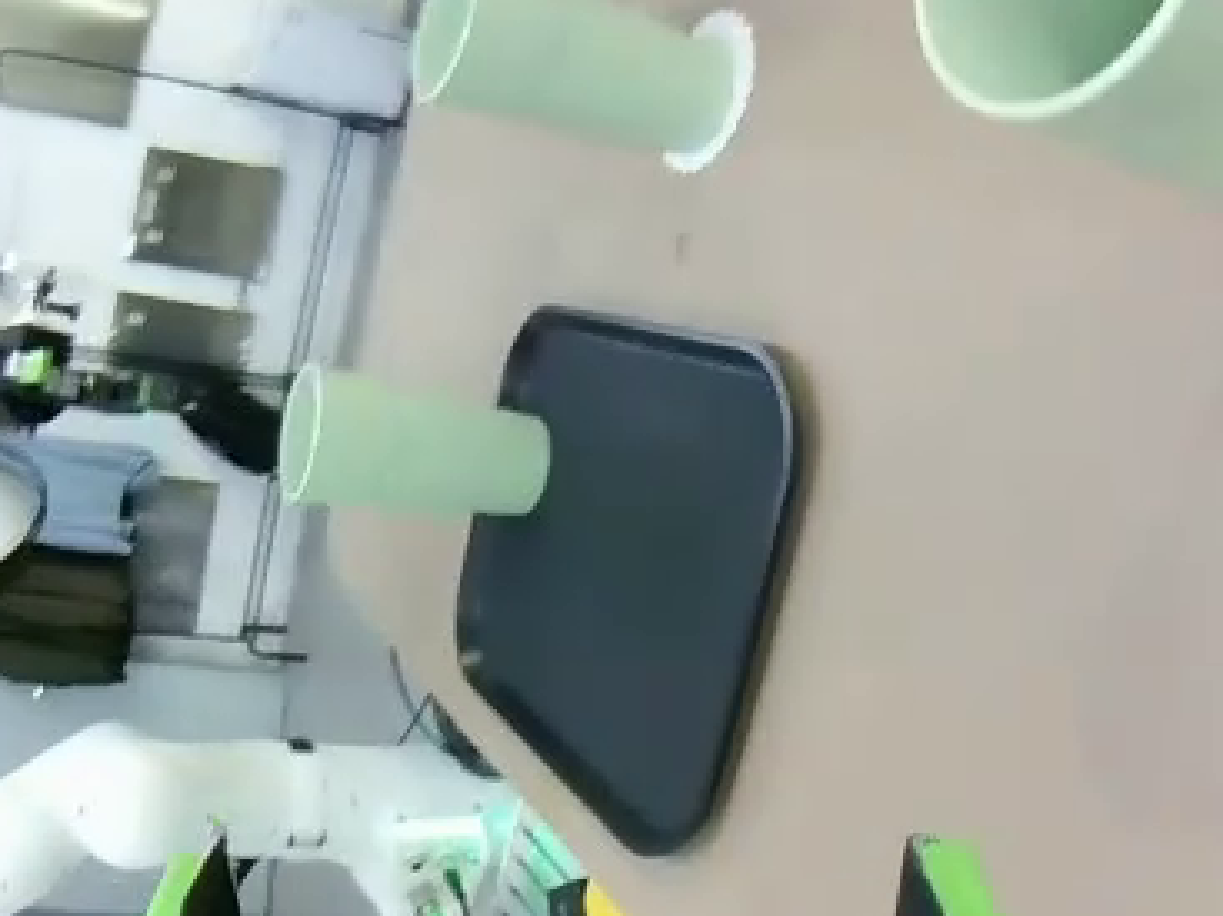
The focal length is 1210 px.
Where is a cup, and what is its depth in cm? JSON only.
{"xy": [364, 441], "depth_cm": 70.1}
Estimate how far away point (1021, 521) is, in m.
0.416
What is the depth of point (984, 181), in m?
0.448
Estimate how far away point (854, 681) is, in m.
0.489
